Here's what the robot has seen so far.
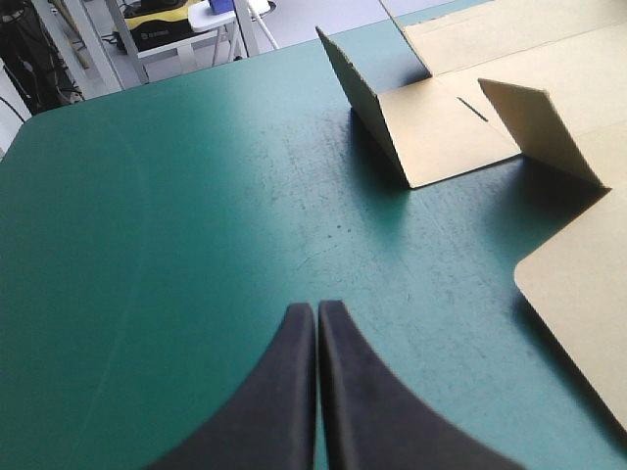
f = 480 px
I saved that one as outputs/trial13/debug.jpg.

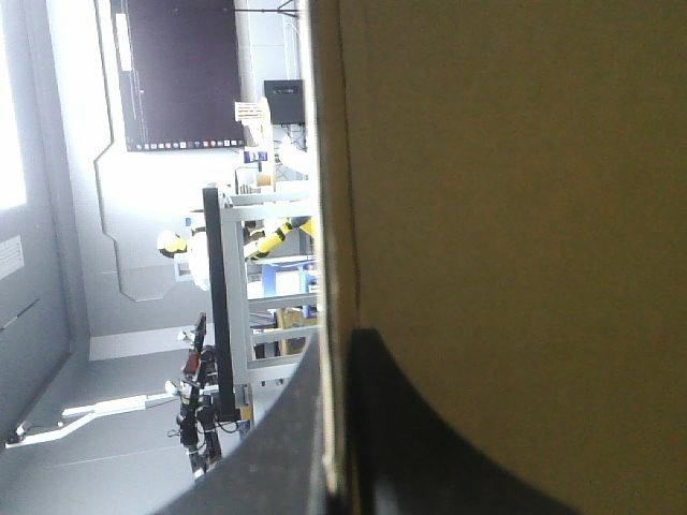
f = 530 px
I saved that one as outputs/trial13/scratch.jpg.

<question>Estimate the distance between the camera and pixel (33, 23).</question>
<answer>406.8 centimetres.</answer>
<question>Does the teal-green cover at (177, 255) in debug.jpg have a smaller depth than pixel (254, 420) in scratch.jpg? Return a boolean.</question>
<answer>True</answer>
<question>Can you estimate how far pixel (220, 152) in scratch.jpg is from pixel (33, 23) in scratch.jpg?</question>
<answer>165.7 centimetres.</answer>
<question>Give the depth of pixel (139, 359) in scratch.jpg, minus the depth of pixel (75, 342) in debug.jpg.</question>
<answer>417.7 centimetres.</answer>
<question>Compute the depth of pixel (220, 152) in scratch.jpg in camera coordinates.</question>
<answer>450.7 centimetres.</answer>
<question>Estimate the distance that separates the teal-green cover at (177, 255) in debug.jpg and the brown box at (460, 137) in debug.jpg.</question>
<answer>28.7 centimetres.</answer>
